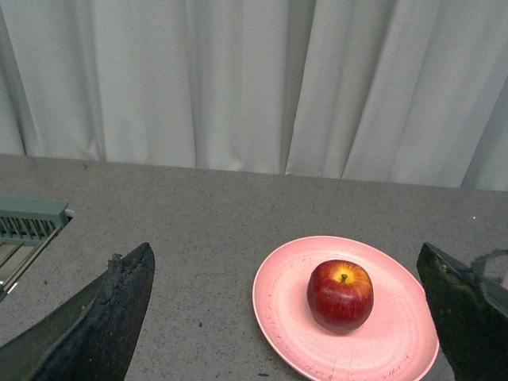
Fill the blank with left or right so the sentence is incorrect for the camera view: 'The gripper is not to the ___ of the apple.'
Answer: Left.
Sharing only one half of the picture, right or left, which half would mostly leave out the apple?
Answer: Left.
